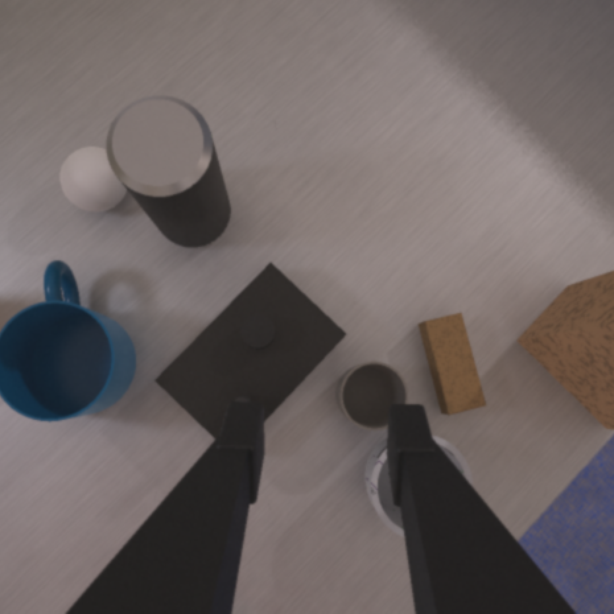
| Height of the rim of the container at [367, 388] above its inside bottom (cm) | 4 |
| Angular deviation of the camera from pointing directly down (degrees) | 7 |
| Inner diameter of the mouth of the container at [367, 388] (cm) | 4 |
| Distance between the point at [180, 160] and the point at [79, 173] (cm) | 12 |
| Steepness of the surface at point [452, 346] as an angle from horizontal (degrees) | 0 |
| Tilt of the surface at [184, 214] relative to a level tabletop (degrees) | 90 |
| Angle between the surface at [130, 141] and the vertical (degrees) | 90 |
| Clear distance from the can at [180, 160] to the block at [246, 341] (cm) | 4 |
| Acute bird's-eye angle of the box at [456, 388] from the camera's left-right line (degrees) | 76 |
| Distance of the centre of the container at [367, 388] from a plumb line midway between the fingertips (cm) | 5 |
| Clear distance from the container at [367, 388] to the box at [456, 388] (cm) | 3 |
